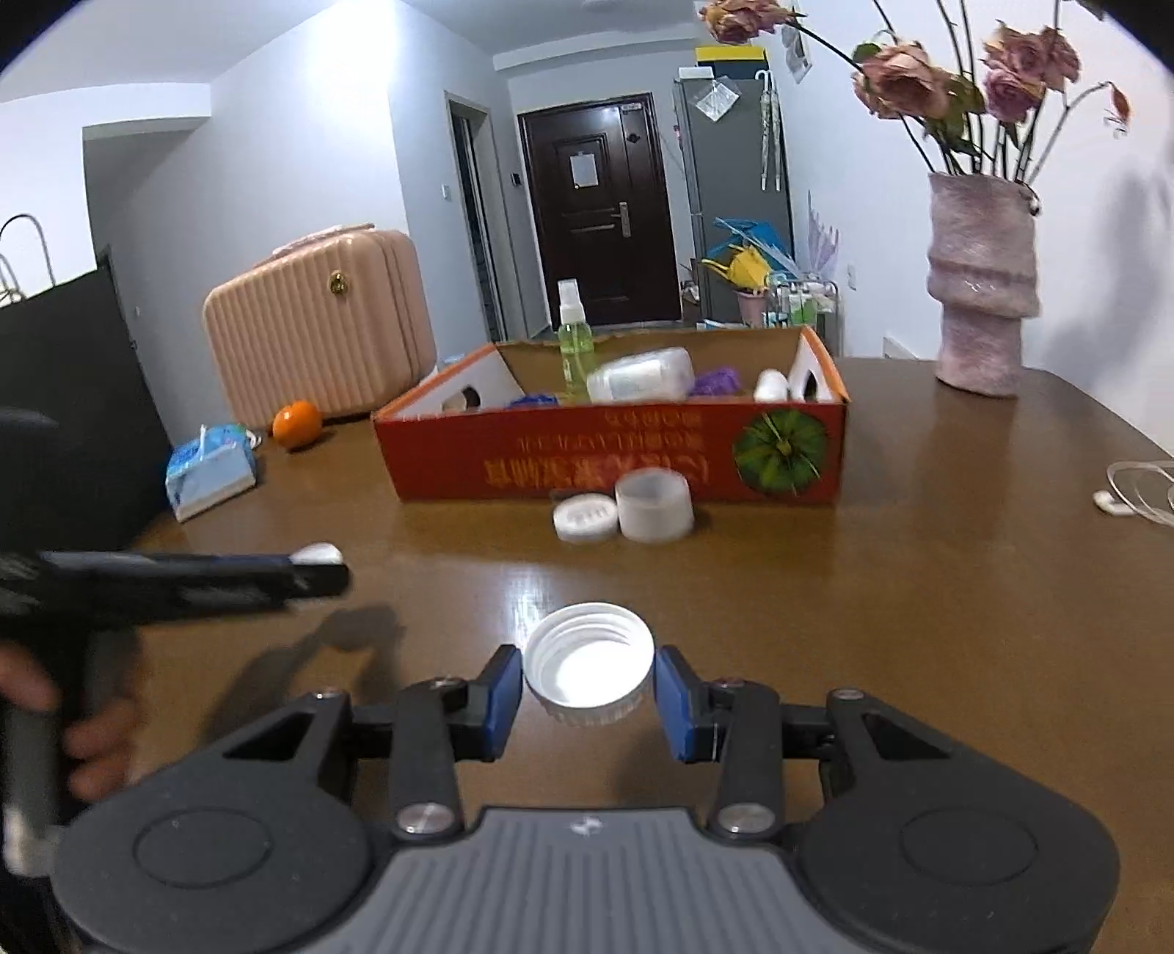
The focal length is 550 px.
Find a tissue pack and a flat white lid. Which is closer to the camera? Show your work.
Tissue pack: pixel (209, 470), depth: about 48.3 cm
Flat white lid: pixel (585, 517), depth: about 33.7 cm
Compare the depths: 33.7 < 48.3
Answer: flat white lid
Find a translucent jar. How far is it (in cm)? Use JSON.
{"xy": [654, 505], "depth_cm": 31.1}
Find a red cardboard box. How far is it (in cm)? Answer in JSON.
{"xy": [616, 456], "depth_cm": 34.5}
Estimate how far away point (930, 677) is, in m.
0.198
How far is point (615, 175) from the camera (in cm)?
402.1
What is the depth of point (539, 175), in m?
4.105
